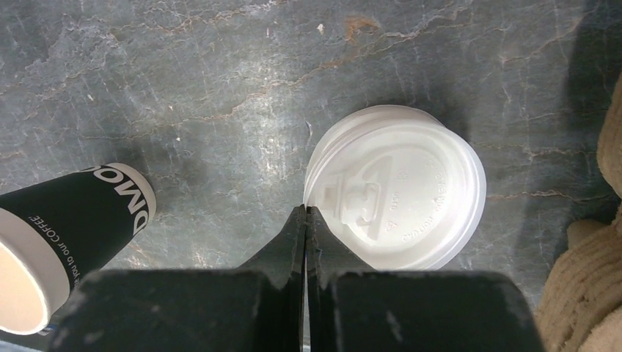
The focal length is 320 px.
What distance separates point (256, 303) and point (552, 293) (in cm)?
19.0

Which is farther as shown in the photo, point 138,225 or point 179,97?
point 138,225

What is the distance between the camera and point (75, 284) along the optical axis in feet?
0.639

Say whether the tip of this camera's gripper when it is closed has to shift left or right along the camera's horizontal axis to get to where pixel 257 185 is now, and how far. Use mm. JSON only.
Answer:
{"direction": "left", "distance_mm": 37}

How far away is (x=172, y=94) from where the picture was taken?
0.746 feet

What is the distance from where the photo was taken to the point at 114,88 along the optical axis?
239 mm

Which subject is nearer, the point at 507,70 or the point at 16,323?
the point at 507,70

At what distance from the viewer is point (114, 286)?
3.2 cm

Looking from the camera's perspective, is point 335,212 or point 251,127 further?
point 251,127

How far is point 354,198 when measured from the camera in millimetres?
157

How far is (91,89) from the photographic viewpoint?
0.802ft

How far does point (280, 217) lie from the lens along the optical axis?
0.807ft

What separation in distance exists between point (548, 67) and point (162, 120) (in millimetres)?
248

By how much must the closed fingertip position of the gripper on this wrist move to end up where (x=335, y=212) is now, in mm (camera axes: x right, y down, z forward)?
(15, 1, 10)

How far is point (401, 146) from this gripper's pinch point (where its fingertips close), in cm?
5.4

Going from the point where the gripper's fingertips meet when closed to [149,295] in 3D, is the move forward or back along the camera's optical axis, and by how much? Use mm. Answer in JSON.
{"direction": "back", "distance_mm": 118}

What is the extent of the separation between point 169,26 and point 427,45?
16.4 centimetres

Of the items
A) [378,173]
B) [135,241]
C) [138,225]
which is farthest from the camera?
[135,241]

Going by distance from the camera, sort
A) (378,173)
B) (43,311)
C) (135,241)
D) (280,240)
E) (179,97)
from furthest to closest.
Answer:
(135,241), (179,97), (43,311), (378,173), (280,240)

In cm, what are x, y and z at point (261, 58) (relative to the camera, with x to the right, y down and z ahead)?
(-3.0, -7.5, 20.1)

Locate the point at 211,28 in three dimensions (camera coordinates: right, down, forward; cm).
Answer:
(-6.3, -9.5, 20.2)

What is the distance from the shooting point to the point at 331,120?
205 mm

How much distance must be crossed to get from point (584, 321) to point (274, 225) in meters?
0.188

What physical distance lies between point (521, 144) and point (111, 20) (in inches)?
10.91

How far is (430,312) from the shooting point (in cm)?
3.1

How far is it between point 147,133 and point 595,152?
29.5 cm

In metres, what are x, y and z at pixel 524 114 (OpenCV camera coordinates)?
(0.120, -0.035, 0.176)
